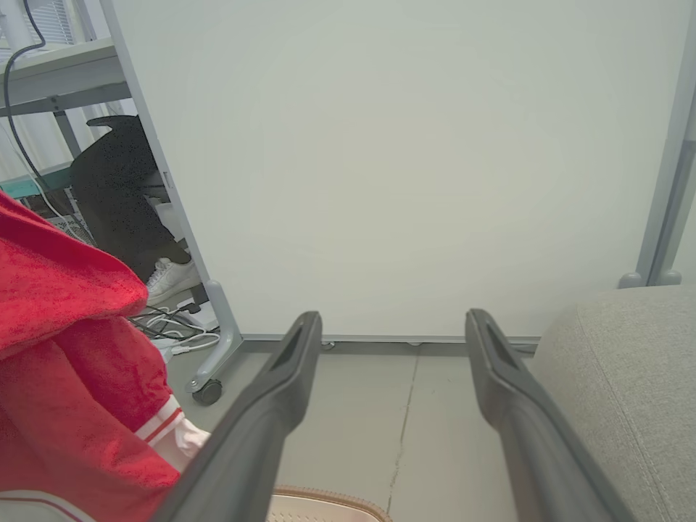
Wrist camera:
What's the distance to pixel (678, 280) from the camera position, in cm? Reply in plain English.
The camera is separated from pixel (678, 280) by 64.7 centimeters.
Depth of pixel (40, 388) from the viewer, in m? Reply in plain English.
The camera sees pixel (40, 388) at a depth of 0.194 meters.
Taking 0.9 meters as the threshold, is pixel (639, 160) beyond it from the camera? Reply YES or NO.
NO
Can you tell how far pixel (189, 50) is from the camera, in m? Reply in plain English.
Seen from the camera, pixel (189, 50) lies at a depth of 0.717 meters.
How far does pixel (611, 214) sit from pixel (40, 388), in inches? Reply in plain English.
The distance separating pixel (40, 388) and pixel (611, 214) is roughly 32.4 inches.
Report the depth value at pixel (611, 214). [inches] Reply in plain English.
From where the picture was taken, pixel (611, 214) is about 25.2 inches away.
